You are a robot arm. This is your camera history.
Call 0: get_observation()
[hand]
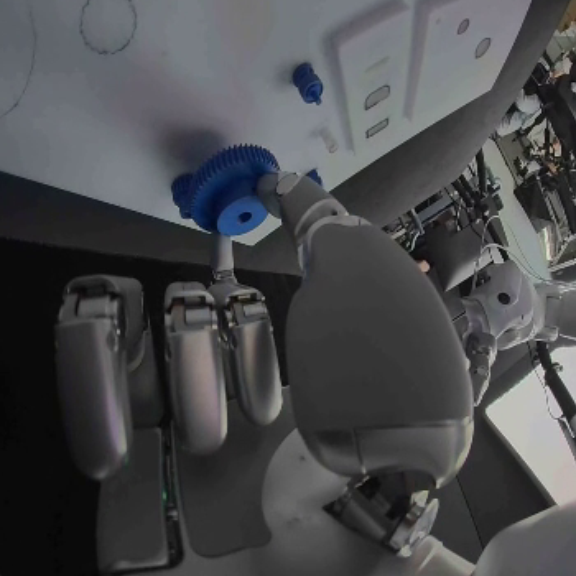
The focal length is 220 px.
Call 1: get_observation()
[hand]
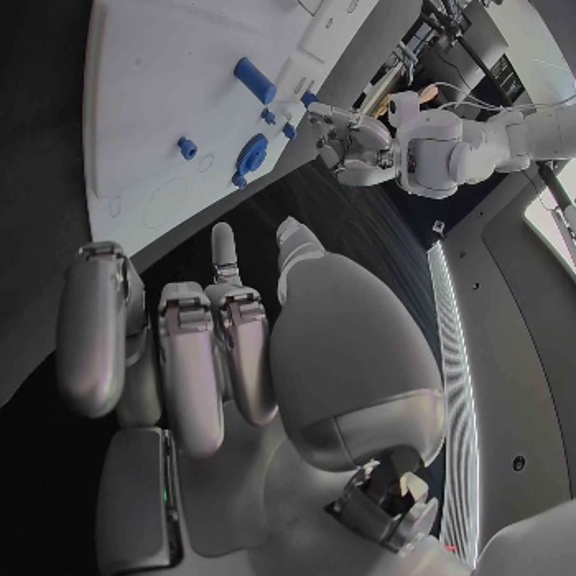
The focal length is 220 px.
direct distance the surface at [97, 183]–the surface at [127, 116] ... 4.3 cm
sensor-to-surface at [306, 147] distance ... 58.7 cm
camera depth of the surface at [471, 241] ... 200.1 cm
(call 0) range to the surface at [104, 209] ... 12.0 cm
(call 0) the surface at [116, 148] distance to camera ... 8.7 cm
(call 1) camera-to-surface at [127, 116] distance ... 9.6 cm
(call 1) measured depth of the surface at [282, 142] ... 39.1 cm
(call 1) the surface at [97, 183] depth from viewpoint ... 10.8 cm
